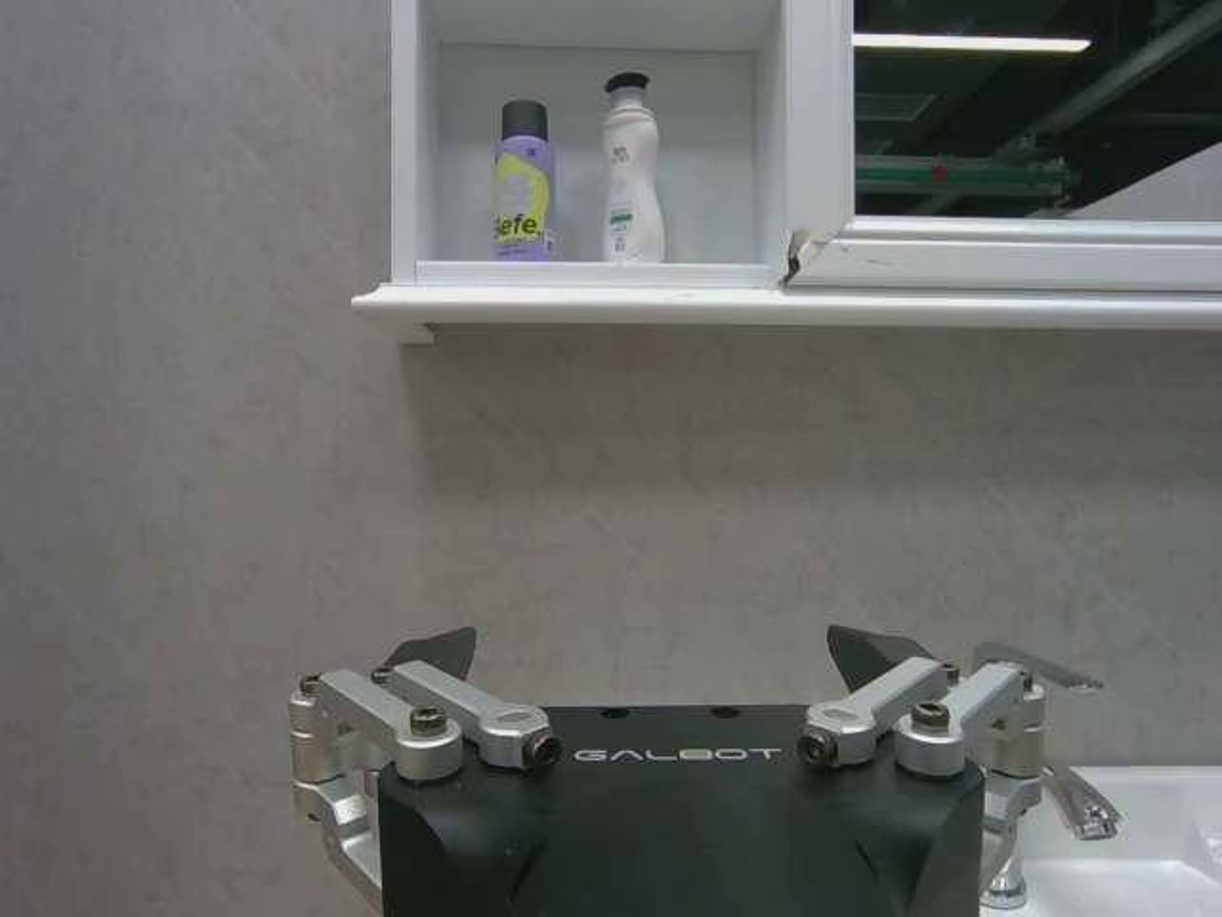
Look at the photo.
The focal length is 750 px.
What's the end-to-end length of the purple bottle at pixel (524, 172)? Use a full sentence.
From one end to the other, the purple bottle at pixel (524, 172) is roughly 11.9 centimetres.
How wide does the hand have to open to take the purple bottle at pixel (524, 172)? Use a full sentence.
In reality, the purple bottle at pixel (524, 172) is 4.3 centimetres wide.
